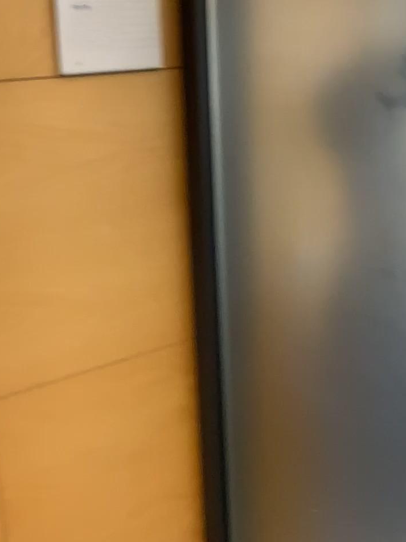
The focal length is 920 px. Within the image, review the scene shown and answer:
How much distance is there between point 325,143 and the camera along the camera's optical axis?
1537 millimetres

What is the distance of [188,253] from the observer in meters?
1.68

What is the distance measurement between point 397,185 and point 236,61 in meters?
0.42

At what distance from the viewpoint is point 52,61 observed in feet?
4.74

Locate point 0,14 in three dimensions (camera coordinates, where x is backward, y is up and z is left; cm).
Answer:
(-137, 39, 30)

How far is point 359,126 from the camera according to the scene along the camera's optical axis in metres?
1.44

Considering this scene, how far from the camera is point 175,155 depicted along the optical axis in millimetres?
1632

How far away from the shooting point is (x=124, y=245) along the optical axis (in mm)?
1593

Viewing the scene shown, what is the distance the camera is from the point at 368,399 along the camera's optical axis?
1.50m

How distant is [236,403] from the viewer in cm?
174

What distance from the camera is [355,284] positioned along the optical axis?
148cm

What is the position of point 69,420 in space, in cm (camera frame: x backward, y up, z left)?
(-157, -26, 23)

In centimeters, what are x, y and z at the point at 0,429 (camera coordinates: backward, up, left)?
(-151, -27, 34)
